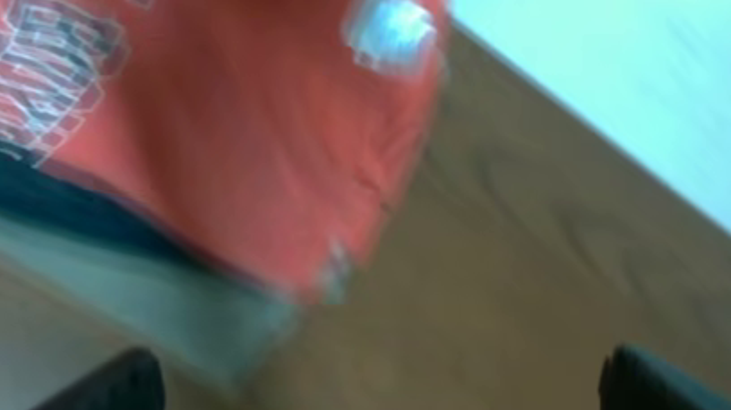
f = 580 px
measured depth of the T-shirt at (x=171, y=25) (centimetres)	26.4
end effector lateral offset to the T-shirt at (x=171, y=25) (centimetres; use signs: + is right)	-9.7
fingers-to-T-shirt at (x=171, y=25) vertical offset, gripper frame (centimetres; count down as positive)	-1.5
